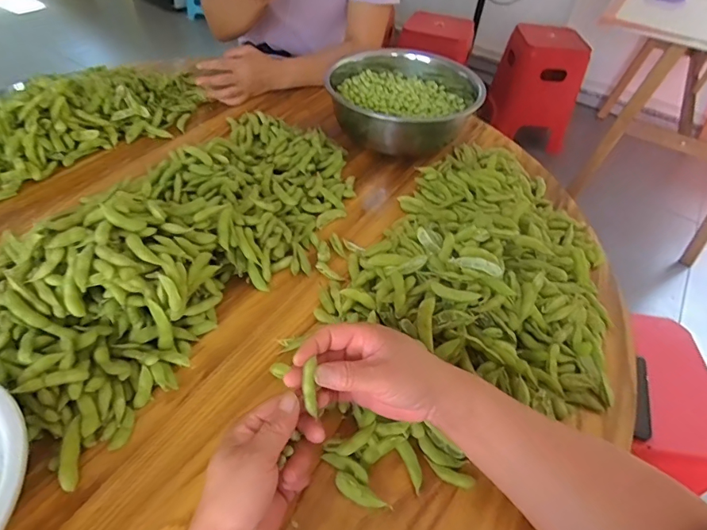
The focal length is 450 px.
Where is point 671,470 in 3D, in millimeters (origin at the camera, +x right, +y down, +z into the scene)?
(521, 337, 729)

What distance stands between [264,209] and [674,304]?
72.47 inches

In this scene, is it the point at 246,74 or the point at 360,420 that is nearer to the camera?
the point at 360,420

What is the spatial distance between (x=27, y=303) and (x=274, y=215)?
0.28m

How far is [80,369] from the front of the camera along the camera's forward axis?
39.6cm

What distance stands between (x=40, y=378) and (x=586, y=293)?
1.936 ft

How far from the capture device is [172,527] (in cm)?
35.8

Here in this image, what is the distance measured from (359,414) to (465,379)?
0.11m

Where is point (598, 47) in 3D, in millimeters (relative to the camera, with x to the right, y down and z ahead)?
(1290, -1145, 2343)

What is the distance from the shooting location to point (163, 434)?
40.5 centimetres

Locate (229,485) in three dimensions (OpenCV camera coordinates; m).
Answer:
(-0.085, 0.151, 0.304)

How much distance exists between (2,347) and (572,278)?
62.5cm

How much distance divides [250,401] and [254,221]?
21.2 centimetres

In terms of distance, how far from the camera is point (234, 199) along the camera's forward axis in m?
0.58

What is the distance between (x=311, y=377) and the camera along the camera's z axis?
0.35 metres

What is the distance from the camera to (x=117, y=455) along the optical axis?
389 mm

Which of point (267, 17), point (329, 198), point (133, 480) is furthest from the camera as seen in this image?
point (267, 17)

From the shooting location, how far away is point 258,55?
2.716ft

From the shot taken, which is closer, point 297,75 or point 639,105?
point 297,75

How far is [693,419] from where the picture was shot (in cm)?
77.9

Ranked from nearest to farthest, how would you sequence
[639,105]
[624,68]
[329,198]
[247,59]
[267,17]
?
[329,198] < [247,59] < [267,17] < [639,105] < [624,68]

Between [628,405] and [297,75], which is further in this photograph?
[297,75]

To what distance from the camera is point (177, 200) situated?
2.007 ft
